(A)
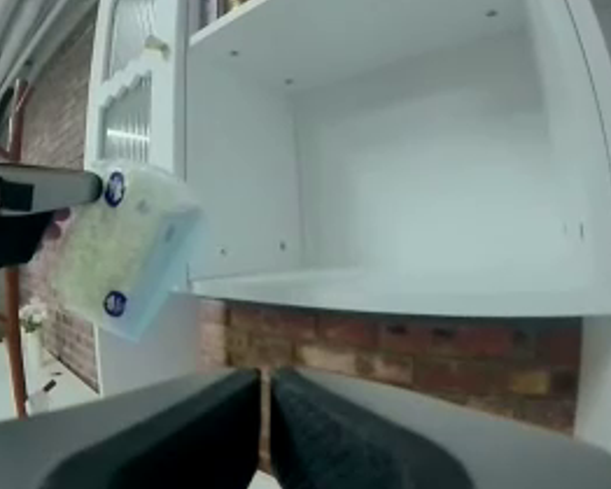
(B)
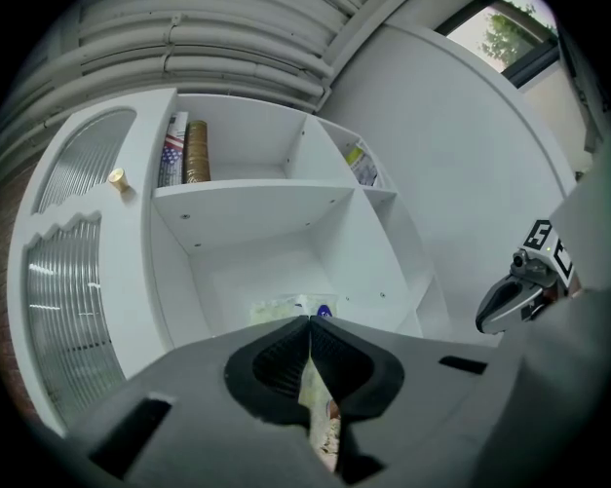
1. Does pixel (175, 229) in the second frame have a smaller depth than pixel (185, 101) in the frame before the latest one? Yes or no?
yes
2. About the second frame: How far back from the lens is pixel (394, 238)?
53.9 centimetres
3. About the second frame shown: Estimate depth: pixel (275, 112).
34.9 centimetres
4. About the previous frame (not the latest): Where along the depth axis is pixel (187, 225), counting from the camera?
27.5 centimetres
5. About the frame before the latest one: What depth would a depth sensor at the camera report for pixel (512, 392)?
48.8 centimetres
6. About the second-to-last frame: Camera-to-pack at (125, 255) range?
25.9 centimetres
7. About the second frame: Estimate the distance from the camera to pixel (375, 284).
35.0 centimetres
